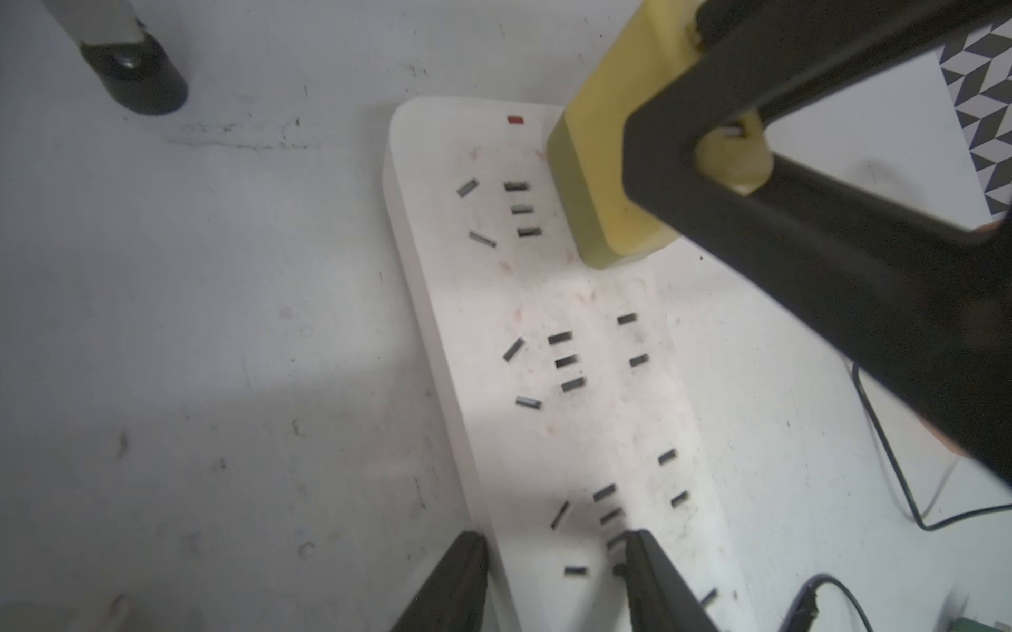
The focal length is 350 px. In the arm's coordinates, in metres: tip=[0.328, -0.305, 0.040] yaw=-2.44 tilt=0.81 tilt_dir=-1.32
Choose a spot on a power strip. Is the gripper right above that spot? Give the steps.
Power strip: pixel (548, 305)
Going straight down, the gripper lands at: (521, 525)
Offset right in the picture ~ 0.005 m
Offset up in the picture ~ 0.056 m
Picture right, in the arm's axes = (cos(yaw), sin(yaw)) = (cos(-2.44), sin(-2.44)) = (-0.764, -0.645)
Picture up, in the arm's axes = (-sin(yaw), cos(yaw)) = (0.645, -0.764)
Move = offset right * picture right + offset up * picture up = 0.005 * (-0.764, -0.645) + 0.056 * (0.645, -0.764) = (0.032, -0.046) m
New position = tip + move = (0.328, -0.305) + (0.032, -0.046) = (0.360, -0.351) m
Length of the move = sqrt(0.032**2 + (-0.046)**2) = 0.056 m
Lined up (within 0.02 m)? 0.056 >= 0.02, so no
